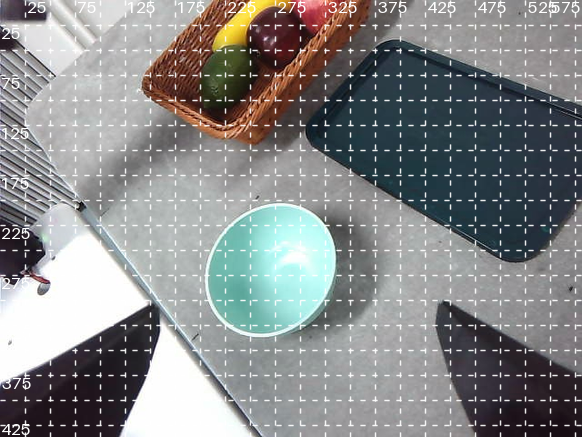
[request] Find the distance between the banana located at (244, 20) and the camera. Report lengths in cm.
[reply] 49 cm.
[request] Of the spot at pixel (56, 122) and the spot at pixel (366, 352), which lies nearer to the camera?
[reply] the spot at pixel (366, 352)
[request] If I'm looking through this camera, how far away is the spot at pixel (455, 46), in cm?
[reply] Roughly 45 cm.
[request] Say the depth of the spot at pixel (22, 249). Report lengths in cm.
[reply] Around 50 cm.
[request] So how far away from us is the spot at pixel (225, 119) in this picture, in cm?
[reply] The spot at pixel (225, 119) sits about 51 cm away.
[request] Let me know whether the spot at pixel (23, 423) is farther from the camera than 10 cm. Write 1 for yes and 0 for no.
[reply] 0
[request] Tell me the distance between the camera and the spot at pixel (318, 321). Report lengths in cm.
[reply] Somewhere near 37 cm.
